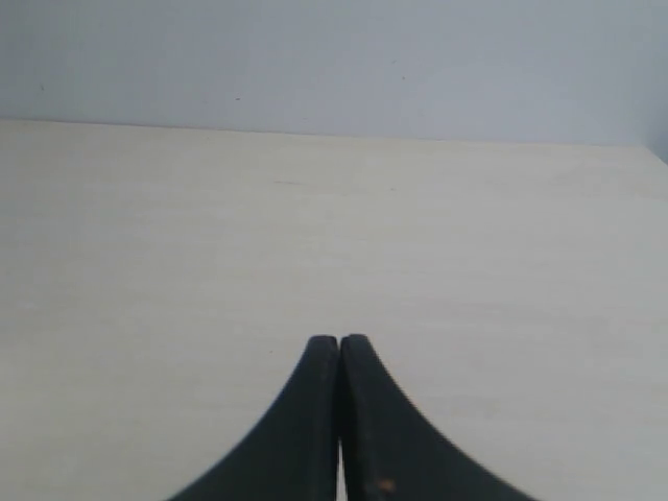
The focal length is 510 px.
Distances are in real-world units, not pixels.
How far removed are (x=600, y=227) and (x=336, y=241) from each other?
27.3cm

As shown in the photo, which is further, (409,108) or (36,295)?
(409,108)

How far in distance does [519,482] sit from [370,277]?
7.64 inches

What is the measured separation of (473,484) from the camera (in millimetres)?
63

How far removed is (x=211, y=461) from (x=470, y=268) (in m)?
0.270

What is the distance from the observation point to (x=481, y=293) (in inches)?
16.91

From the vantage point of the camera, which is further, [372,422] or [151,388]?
[151,388]

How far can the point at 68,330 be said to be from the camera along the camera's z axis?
37.0cm

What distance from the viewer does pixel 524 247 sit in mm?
490

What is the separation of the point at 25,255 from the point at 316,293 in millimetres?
249

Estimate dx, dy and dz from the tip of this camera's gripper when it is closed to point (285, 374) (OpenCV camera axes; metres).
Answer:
(-0.033, 0.064, 0.227)

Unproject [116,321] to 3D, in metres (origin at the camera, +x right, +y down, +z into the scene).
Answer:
(-0.158, 0.068, 0.378)

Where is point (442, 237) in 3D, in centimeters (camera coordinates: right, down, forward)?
(10.6, 0.8, 49.7)

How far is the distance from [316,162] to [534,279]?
11.28 inches

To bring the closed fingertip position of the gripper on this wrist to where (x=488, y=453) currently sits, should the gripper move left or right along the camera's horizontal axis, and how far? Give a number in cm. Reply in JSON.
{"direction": "right", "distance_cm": 9.1}

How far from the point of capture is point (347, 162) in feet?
2.046

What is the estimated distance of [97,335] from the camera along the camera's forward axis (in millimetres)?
367

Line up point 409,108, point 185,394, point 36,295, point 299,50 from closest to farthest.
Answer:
point 185,394 < point 36,295 < point 299,50 < point 409,108

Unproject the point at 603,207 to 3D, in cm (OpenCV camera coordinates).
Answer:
(29.5, -2.4, 56.4)

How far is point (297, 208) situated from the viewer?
0.528 meters

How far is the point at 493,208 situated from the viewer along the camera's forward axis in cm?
55.0

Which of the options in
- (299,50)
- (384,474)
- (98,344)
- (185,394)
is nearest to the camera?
(384,474)

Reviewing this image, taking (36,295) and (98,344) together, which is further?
(36,295)

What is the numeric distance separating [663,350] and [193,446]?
1.108 feet

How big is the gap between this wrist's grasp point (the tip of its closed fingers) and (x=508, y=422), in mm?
249

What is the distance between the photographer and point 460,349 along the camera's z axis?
0.375m

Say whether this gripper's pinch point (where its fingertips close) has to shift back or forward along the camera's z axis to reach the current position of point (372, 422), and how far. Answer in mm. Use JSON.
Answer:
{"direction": "back", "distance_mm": 40}
